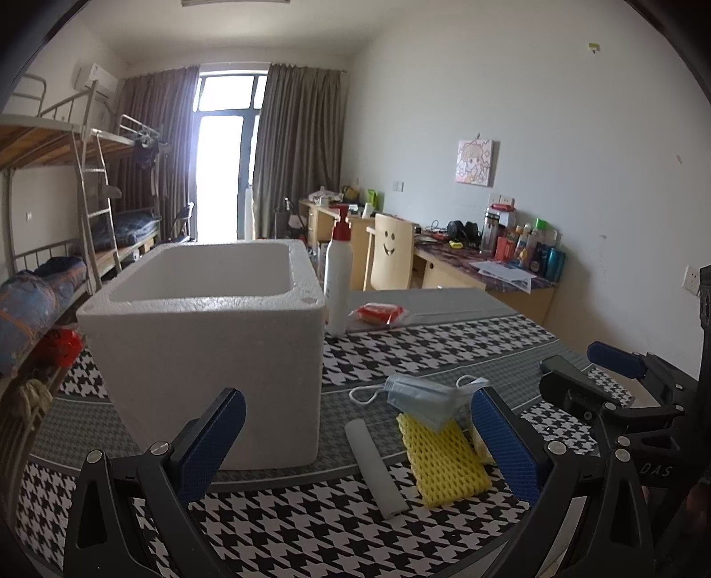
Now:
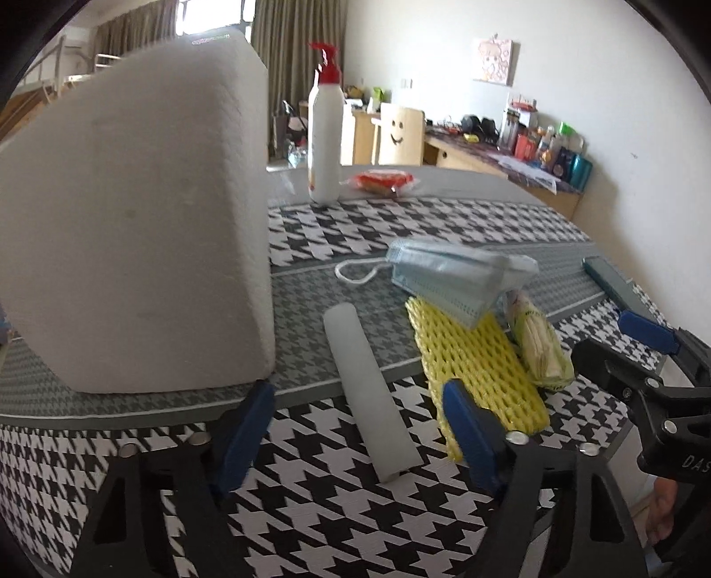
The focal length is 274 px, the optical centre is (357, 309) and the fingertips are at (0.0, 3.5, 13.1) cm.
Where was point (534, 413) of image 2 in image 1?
[479, 479]
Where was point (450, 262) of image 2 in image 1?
[424, 392]
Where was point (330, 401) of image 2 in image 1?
[352, 476]
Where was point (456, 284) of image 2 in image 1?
[427, 406]
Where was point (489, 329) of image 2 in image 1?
[451, 431]
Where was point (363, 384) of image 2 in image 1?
[371, 465]
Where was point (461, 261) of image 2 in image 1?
[431, 392]
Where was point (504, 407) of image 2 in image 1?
[459, 477]
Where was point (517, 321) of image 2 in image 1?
[470, 424]
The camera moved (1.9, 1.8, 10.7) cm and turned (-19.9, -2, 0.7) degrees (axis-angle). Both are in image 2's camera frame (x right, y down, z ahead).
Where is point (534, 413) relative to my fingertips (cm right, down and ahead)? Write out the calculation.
Match in image 1: (479, 479)
Lens distortion: large, but it has little effect on this depth
Without the rotation = (479, 479) rotated by (19.9, 2, -0.7) degrees = (475, 367)
Parallax in x = 475 − 534 = -59 px
Pixels from centre = 475 − 357 = 118 px
Depth = (focal length × move right − pixels from centre × move ahead) / parallax = (274 × 1.9 − 118 × 10.7) / (-59) = (520.6 − 1262.6) / (-59) = -742 / (-59) = 12.6 cm
Right of the camera ≈ 10.3 cm
Down from the camera ≈ 6.0 cm
From the fingertips = (right, down, depth) − fingertips = (10.3, 6.0, 12.6) − (0.0, 3.5, 13.1) = (10.3, 2.5, -0.5) cm
Between the fingers? no
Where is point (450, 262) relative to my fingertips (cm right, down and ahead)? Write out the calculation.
Match in image 1: (424, 392)
Lens distortion: too large to triangulate
Depth ≈ 15.7 cm
Right of the camera ≈ 5.6 cm
Down from the camera ≈ -2.9 cm
From the fingertips = (right, down, depth) − fingertips = (5.6, -2.9, 15.7) − (0.0, 3.5, 13.1) = (5.6, -6.4, 2.6) cm
Between the fingers? no
